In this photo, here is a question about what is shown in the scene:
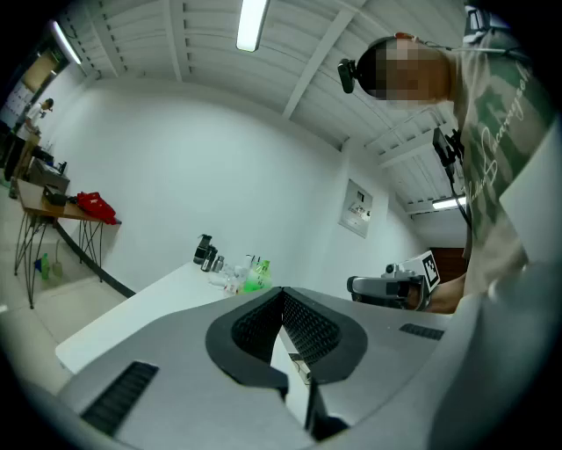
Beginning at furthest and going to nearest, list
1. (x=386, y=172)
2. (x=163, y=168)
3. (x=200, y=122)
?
(x=386, y=172), (x=200, y=122), (x=163, y=168)

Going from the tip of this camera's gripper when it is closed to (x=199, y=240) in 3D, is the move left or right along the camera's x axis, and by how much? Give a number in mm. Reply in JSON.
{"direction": "left", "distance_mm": 680}

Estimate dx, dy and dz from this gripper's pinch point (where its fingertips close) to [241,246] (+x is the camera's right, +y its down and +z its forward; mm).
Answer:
(-383, 162, 1106)

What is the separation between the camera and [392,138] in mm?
1263

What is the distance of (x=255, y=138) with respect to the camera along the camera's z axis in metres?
1.319

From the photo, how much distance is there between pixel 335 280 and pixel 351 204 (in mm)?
859

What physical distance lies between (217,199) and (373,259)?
77.00 inches

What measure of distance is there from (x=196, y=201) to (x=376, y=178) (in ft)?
7.337

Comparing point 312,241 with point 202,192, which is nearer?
point 202,192

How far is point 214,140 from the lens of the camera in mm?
1186

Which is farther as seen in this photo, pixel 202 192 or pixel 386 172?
pixel 386 172

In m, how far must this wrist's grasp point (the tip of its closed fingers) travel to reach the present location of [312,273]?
1.275

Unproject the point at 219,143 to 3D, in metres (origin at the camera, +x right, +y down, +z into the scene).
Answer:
(-0.648, -0.844, 1.200)

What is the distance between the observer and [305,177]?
4.768 feet

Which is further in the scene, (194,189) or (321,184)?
(321,184)

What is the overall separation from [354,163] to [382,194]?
64.5 cm

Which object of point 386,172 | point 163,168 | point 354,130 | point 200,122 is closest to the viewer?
point 163,168

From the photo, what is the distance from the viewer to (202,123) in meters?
1.148

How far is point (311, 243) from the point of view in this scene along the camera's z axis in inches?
55.53

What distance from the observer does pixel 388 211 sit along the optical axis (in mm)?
1946

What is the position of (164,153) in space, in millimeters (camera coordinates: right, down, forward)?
(-1205, -733, 1019)

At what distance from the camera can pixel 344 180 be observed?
140.4 cm

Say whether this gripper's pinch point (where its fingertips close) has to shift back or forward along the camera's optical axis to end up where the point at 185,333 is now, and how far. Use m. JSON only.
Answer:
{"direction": "back", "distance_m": 0.065}

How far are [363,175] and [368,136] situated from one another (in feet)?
1.890

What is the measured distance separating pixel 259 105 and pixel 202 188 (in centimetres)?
129.3

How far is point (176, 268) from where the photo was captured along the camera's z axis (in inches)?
40.34

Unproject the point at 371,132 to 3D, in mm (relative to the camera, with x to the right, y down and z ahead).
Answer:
(1198, -1206, 1336)
